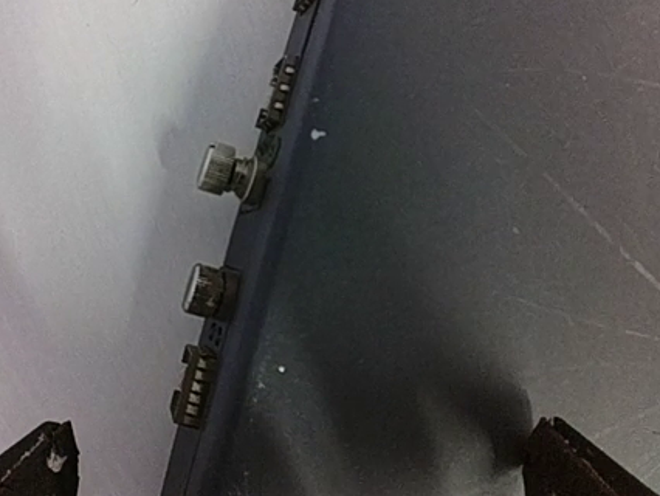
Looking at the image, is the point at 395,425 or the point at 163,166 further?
the point at 163,166

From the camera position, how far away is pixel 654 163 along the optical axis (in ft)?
0.39

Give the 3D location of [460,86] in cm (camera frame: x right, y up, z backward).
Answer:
(2.5, 3.0, -9.3)

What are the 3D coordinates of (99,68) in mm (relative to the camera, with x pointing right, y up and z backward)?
(-53, 41, -110)

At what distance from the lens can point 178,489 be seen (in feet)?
0.31

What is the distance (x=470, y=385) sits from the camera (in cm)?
9.5

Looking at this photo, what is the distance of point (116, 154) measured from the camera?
4.42 inches

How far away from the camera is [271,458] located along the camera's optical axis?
3.19 inches

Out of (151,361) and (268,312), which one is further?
(151,361)

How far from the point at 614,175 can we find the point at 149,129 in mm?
109

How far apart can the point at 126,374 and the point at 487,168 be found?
0.09 metres

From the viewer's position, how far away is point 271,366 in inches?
3.17

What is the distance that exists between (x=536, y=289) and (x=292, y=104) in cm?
6.0

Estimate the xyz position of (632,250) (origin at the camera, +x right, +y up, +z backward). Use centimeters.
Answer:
(7.3, -0.2, -11.4)

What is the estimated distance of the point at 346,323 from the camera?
0.280 feet

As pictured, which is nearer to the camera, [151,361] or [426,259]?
[426,259]

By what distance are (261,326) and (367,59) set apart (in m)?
0.05

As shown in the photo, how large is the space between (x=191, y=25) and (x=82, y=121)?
1.39 inches

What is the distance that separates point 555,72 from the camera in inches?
4.06

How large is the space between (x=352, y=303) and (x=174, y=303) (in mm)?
51

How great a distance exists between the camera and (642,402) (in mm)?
119
